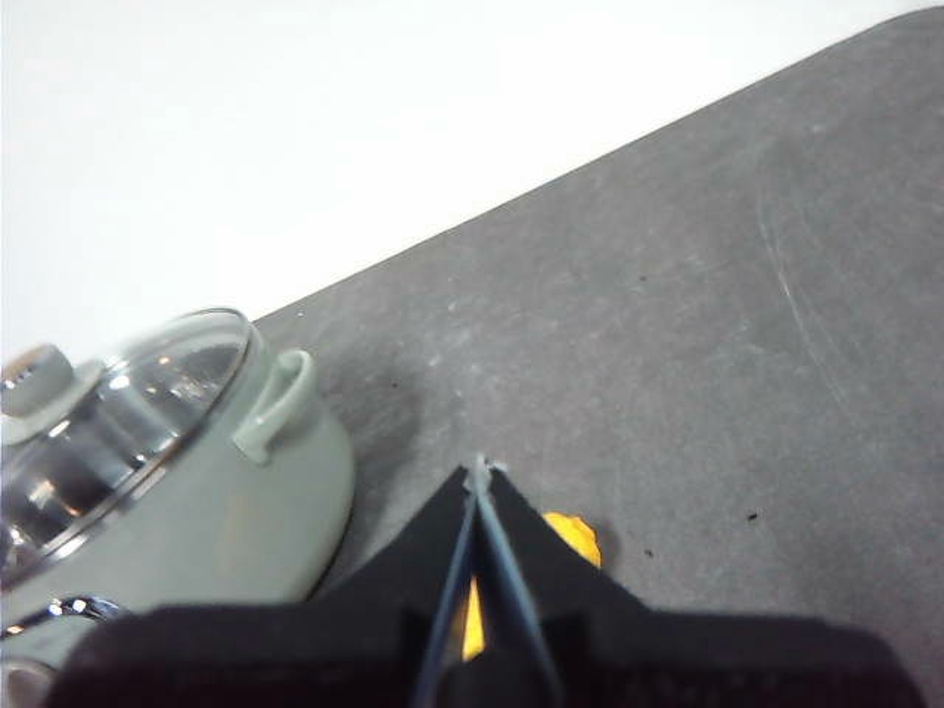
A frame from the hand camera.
| sideways alignment to the lid | 27 centimetres left. |
| the pot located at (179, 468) lateral side vs the fingertips | Left. |
| the lid depth | 46 centimetres. |
| gripper approach distance the pot | 18 centimetres. |
